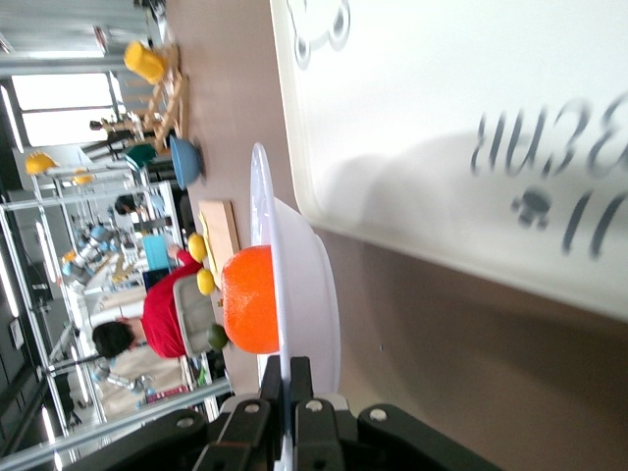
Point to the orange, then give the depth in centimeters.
(250, 300), 20.2 cm
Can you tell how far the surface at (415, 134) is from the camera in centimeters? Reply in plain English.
That's 24.9 cm.
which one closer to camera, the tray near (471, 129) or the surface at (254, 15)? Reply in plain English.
The tray near (471, 129) sits closer.
